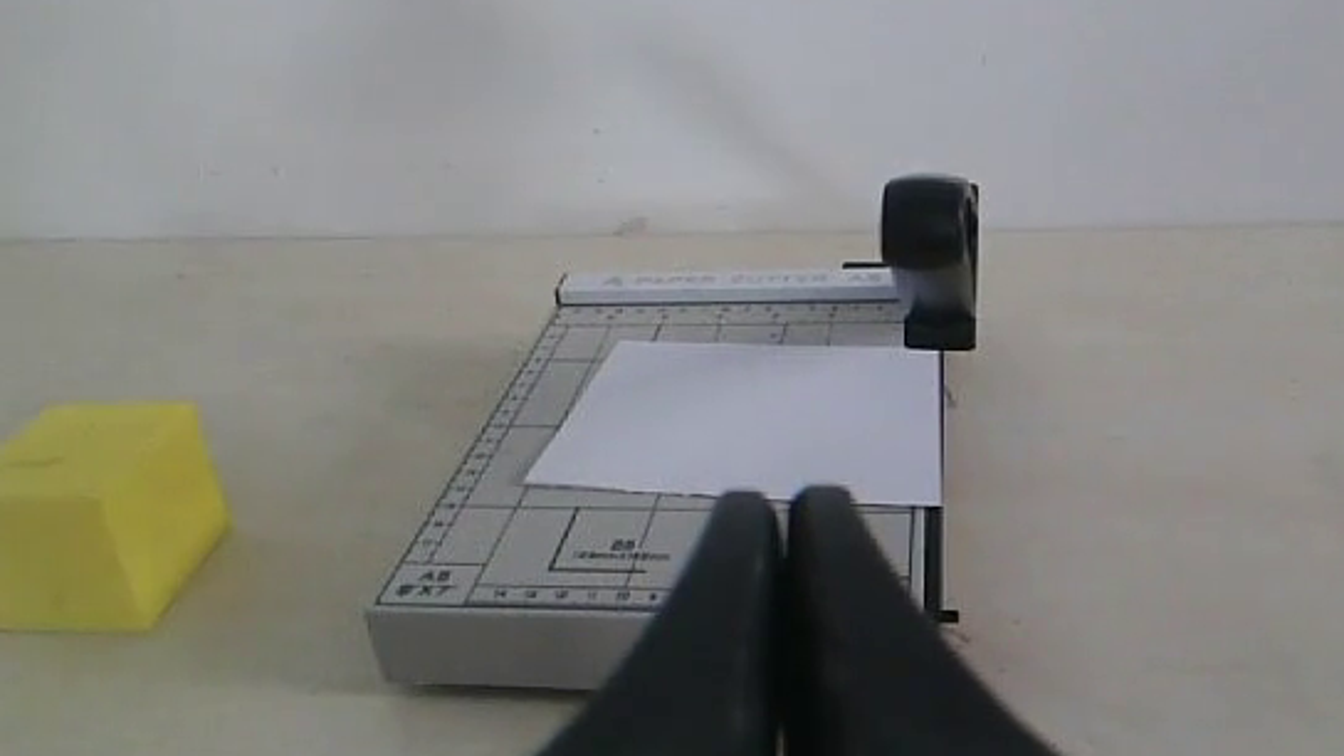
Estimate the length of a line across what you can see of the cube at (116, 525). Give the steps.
True span ≈ 8.4 cm
Endpoints: (116, 403), (116, 631)
Span in pixels = 631 - 403 = 228 px
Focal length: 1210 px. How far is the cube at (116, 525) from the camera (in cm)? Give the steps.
Depth = focal length · true span / span in pixels = 1210 · 8.4 / 228 = 44.6 cm
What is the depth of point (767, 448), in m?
0.447
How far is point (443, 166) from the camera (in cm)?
72.8
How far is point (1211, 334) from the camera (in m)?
0.567
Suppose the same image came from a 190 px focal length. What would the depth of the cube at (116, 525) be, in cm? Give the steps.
Depth = focal length · true span / span in pixels = 190 · 8.4 / 228 = 7.0 cm
